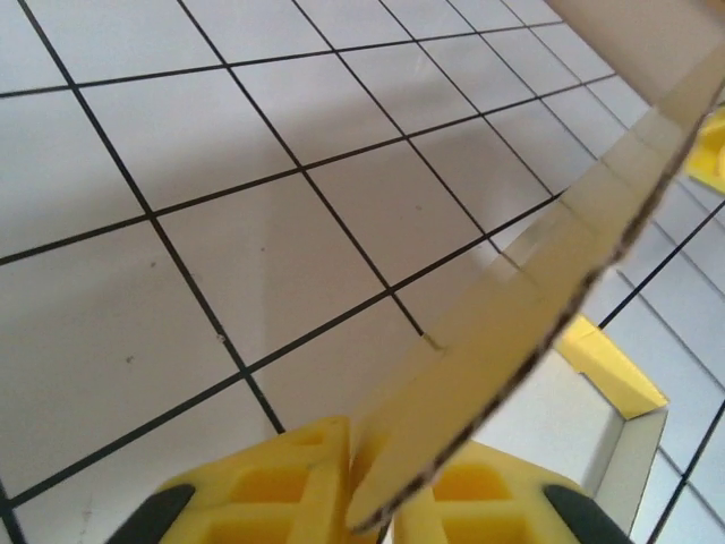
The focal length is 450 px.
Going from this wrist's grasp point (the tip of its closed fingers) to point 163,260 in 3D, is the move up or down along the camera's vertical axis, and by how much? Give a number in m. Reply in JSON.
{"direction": "up", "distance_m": 0.042}

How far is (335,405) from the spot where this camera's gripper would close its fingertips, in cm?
13.7

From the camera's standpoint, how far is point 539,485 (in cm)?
6.4

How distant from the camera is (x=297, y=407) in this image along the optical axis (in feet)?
0.718

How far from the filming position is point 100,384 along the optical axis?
0.193m

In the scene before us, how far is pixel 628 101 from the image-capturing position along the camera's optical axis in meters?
0.538

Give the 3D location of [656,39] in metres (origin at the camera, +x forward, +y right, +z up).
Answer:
(0.557, 0.371, 0.295)

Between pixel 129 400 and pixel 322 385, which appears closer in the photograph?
pixel 129 400

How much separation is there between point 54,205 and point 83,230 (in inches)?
0.78

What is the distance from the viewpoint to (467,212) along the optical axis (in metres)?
0.336

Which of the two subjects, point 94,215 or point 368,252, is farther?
point 368,252

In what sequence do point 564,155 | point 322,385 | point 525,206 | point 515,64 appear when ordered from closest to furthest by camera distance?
point 322,385
point 525,206
point 564,155
point 515,64

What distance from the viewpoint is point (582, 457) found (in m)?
0.264

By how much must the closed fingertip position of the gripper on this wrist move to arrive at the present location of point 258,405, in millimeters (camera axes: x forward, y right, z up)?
(119, -50, -28)

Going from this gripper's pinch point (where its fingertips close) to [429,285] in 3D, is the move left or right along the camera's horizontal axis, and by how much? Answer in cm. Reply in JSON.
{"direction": "right", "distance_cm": 4.3}

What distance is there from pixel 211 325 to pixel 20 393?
3.16 inches

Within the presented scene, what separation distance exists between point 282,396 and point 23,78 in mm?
233

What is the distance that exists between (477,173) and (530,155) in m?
0.077

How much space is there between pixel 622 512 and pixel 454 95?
339mm

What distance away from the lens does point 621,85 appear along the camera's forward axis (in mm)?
556

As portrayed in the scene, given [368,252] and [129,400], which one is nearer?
[129,400]

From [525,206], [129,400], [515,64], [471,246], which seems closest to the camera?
[129,400]

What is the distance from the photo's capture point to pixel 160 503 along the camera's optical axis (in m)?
0.060

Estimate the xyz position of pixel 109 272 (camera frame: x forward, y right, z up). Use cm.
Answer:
(21.8, -12.3, 0.1)

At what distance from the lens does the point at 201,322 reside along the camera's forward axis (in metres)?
0.222

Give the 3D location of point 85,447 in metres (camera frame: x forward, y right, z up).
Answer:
(0.180, -0.112, -0.070)
